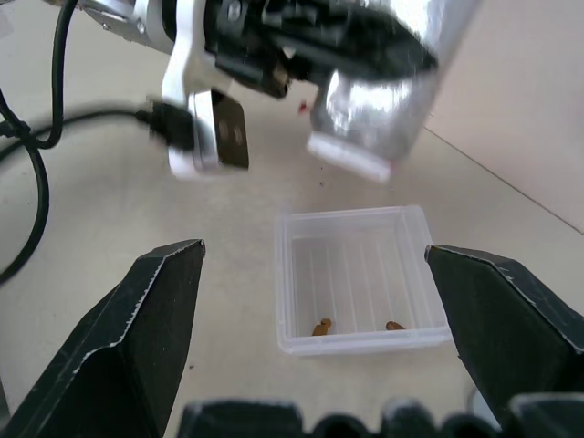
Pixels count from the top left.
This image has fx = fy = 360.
**So how far is the box at x=358, y=276 from the surface at x=113, y=185? (Unit: mm) Number only.**
234

**Tell which is farther away: the surface at x=386, y=69 or the box at x=358, y=276.**
box at x=358, y=276

**Give me the depth of the surface at x=265, y=353. (Unit: mm) Number only.**
240

**Work out which of the surface at x=238, y=107 and the surface at x=375, y=313 is closer to the camera.**
surface at x=238, y=107

**What distance separates the surface at x=375, y=313 from the surface at x=265, y=353? (Unit: mm) Number only.**
79

**Camera-to-surface at x=394, y=33 range? (Unit: mm) Number only.**
131

